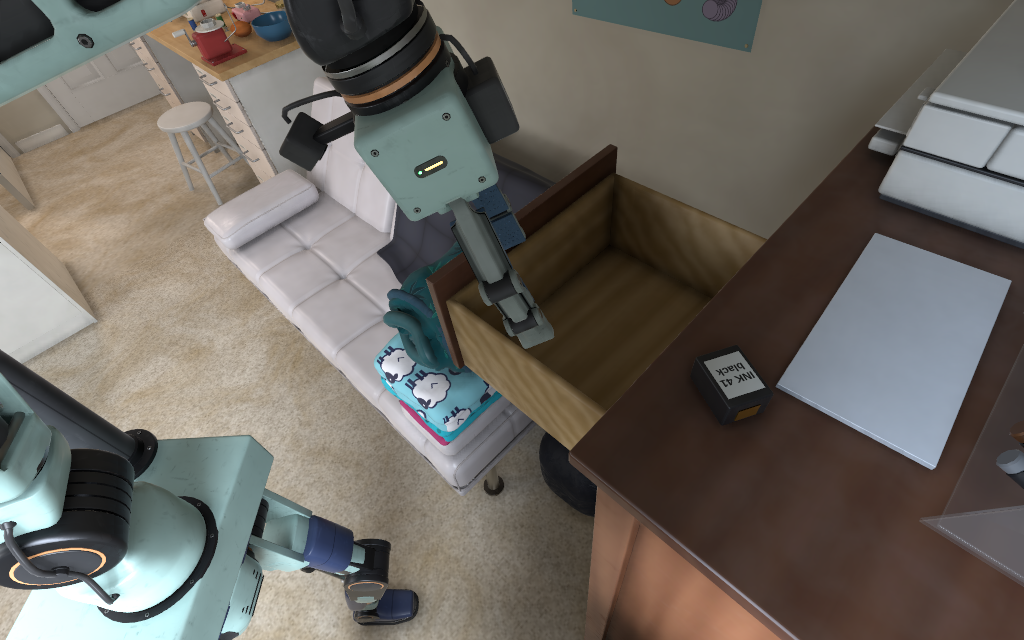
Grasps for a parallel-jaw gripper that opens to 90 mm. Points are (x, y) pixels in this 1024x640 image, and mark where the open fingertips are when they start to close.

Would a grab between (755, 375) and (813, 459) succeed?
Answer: No

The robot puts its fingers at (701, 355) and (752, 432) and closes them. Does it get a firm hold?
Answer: Yes

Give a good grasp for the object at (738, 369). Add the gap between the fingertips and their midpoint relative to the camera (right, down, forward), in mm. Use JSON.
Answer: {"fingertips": [[704, 351], [781, 421]], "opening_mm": 89, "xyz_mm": [206, 58, 456]}

